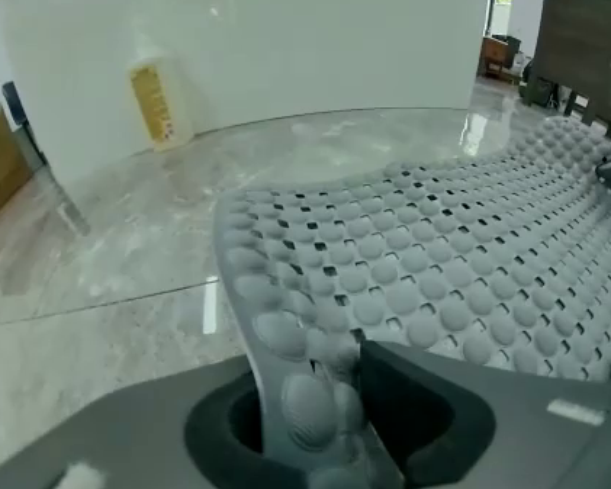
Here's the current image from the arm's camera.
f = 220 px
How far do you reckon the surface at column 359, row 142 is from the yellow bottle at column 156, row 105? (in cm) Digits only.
44.0

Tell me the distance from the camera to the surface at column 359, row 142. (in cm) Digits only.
35.7

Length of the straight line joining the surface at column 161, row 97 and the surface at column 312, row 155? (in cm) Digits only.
36.6

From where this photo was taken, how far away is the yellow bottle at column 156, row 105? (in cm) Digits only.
38.4

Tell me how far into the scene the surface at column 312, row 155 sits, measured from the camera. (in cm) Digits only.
33.5

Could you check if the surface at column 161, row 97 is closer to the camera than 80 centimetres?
Yes.

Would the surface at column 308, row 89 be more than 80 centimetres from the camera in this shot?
No.

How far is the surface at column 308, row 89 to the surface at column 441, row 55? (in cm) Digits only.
41.3

